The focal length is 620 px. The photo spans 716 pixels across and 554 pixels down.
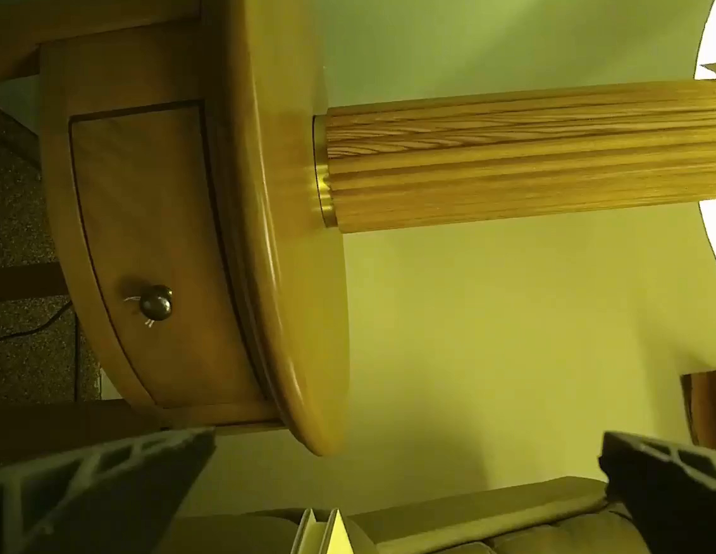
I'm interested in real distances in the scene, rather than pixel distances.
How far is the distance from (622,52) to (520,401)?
2.441 ft

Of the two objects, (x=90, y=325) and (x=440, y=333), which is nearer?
(x=90, y=325)

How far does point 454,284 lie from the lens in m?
1.39

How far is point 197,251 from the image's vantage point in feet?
1.16

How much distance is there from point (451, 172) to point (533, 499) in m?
0.61

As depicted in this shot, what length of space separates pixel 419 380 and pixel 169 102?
3.544 feet

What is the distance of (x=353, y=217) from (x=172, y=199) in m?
0.24

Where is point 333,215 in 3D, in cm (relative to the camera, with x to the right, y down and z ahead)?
(-2.3, -5.6, 56.1)

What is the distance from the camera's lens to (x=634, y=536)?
838 mm

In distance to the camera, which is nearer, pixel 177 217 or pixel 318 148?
pixel 177 217

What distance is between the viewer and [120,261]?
1.168 ft

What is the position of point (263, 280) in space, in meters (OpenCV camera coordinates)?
(-0.052, 0.002, 0.338)

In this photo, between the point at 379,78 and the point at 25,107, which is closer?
the point at 25,107

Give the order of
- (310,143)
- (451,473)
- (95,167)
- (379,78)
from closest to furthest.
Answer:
1. (95,167)
2. (310,143)
3. (379,78)
4. (451,473)

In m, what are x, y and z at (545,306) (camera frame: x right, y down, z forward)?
(0.424, 0.068, 1.363)

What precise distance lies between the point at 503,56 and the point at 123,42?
83.9 cm

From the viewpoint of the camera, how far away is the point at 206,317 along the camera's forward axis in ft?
1.21

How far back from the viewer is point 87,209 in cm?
34.9

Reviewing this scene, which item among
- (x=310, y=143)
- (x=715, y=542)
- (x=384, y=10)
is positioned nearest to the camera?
(x=715, y=542)

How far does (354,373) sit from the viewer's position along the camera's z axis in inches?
53.21

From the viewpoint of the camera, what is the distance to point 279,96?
0.38m

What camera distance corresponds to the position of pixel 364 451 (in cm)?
130.8

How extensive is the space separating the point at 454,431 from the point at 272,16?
1.08 meters
